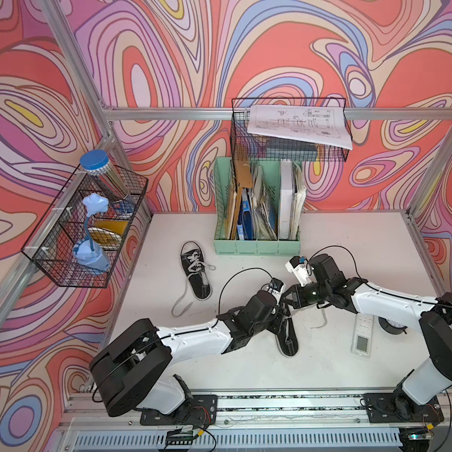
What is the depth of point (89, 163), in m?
0.713
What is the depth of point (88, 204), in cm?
57.7
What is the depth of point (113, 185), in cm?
76.5
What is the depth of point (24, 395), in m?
0.631
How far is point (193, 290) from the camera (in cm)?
96.3
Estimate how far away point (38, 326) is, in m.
0.676
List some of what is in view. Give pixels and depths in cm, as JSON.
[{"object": "white book in organizer", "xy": [285, 182], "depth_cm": 94.6}, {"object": "white printed paper sheet", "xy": [328, 125], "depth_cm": 85.1}, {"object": "white remote control", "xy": [361, 338], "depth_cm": 86.1}, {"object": "blue lidded jar", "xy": [96, 163], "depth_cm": 70.2}, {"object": "yellow tin in basket", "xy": [104, 232], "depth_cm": 71.4}, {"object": "green perforated file organizer", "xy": [269, 170], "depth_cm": 108.0}]
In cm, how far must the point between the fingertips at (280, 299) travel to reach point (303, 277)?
11.4
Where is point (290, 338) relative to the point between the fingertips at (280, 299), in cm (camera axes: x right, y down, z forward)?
3.0, 11.4, -1.7
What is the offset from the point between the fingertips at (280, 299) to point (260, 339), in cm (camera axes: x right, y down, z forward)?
-6.3, 13.1, 1.5
